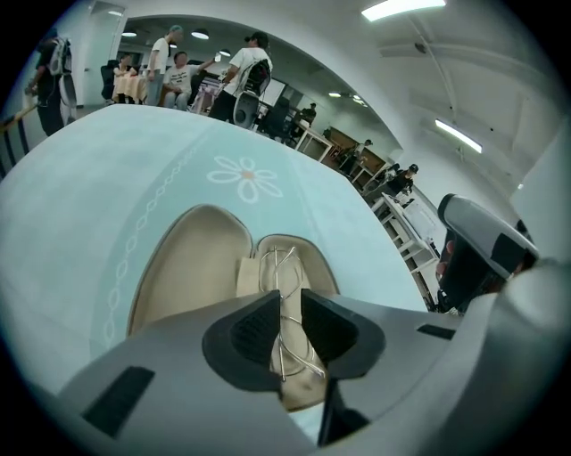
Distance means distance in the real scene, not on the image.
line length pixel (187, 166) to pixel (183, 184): 0.055 m.
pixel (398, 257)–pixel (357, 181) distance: 5.439 m.
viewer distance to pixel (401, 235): 3.306 m.
